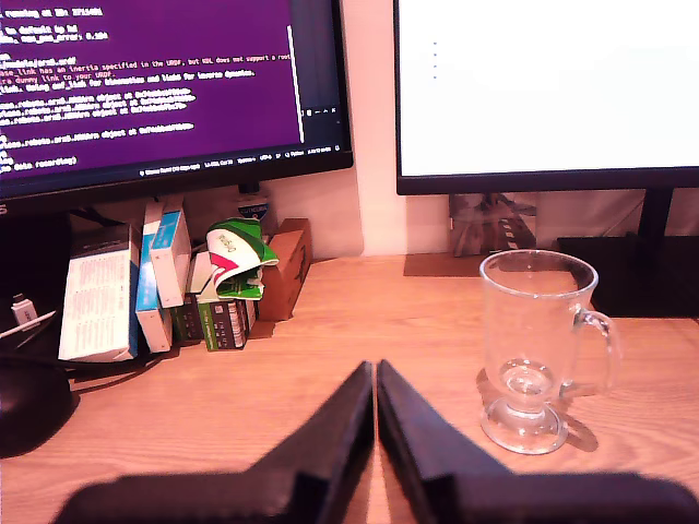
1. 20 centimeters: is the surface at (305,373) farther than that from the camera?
yes
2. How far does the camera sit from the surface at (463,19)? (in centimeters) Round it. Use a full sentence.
From the viewpoint of this photo, the surface at (463,19) is 40 centimeters away.
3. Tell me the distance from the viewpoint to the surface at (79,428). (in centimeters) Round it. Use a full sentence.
The depth of the surface at (79,428) is 36 centimeters.
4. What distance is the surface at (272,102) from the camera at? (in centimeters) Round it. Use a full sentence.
In camera coordinates, the surface at (272,102) has a depth of 46 centimeters.
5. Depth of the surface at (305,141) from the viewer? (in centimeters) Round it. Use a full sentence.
Measured from the camera, the surface at (305,141) is 49 centimeters away.
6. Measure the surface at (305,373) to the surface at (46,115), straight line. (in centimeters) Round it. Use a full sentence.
The vector from the surface at (305,373) to the surface at (46,115) has a length of 29 centimeters.
